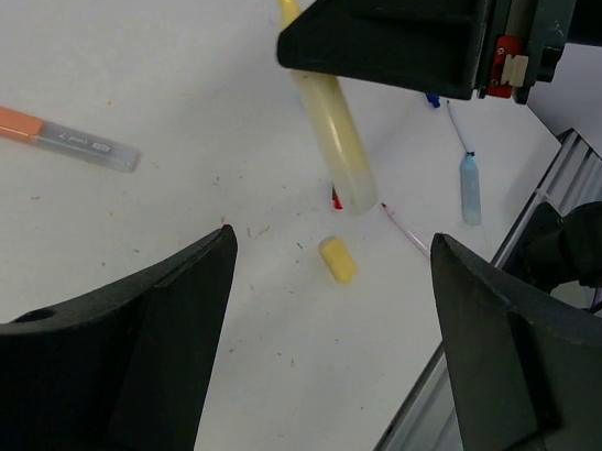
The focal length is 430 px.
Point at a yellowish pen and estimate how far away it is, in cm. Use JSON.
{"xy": [324, 101], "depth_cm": 17.8}
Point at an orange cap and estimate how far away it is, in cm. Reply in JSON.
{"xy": [20, 127], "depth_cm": 34.2}
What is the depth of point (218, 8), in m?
0.492
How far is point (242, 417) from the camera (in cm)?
35.3
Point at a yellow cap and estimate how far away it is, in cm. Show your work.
Location: (334, 252)
Edges: (326, 239), (350, 281)
Apparent size = √((350 − 326)² + (281 − 239)²) = 48 px
Actual size ≈ 4.9 cm
Distance = focal length × actual size ÷ apparent size = 430 × 4.9 ÷ 48 = 43.9 cm
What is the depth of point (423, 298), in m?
0.474
